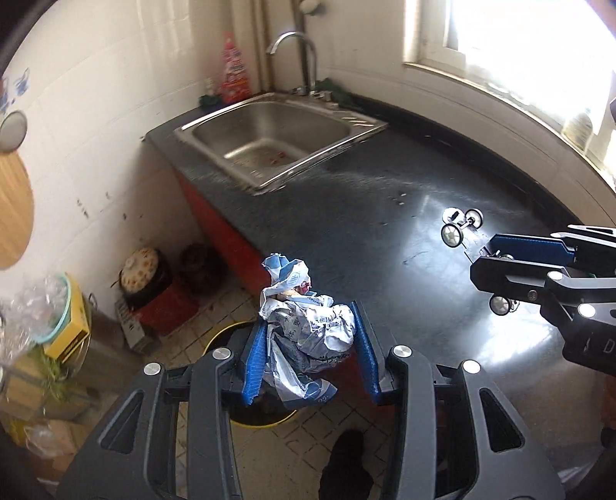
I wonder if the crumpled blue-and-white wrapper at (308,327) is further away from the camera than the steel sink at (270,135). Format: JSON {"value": false}
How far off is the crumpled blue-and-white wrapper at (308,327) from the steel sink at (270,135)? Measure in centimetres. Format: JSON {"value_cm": 81.4}
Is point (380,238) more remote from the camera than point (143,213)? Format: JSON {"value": false}
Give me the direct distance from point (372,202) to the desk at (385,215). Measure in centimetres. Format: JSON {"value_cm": 3.3}
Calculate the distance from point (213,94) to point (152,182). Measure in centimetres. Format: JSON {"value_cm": 43.4}
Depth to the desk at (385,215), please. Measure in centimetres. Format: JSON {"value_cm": 32.4}
